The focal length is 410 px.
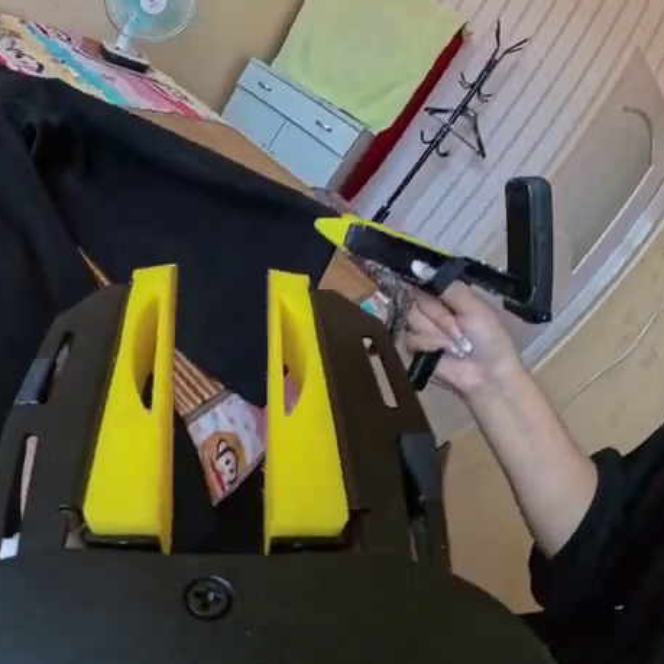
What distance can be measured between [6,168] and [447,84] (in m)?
2.693

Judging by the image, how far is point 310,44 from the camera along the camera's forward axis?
2263 mm

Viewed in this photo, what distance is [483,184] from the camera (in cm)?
254.3

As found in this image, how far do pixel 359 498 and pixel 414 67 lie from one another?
266.4 cm

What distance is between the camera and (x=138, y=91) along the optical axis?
109.9 centimetres

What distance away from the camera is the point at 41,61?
81.2 cm

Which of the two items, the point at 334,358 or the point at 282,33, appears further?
the point at 282,33

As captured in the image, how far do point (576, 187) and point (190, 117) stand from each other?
2.036 m

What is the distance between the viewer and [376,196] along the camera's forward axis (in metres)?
2.683

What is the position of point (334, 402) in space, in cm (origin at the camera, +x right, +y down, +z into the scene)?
(0.1, 1.5, 8.7)

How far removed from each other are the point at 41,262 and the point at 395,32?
2581 mm

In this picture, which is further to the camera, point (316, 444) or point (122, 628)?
point (316, 444)

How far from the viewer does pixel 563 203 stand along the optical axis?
6.754 feet

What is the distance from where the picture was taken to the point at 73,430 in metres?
0.067

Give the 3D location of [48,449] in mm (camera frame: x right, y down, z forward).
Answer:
(-51, 24, 63)

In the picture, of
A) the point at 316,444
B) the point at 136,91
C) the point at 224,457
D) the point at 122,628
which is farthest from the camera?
the point at 136,91

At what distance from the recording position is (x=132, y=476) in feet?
0.211

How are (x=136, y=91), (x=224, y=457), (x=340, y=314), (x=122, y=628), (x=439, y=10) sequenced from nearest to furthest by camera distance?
(x=122, y=628) → (x=340, y=314) → (x=224, y=457) → (x=136, y=91) → (x=439, y=10)

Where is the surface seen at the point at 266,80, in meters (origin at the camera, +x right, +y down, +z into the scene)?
(-0.339, -1.555, 2.210)

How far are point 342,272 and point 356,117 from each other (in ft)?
5.875

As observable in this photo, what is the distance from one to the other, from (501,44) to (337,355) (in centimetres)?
305.0

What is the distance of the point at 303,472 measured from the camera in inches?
2.91

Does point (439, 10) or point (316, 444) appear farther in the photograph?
point (439, 10)
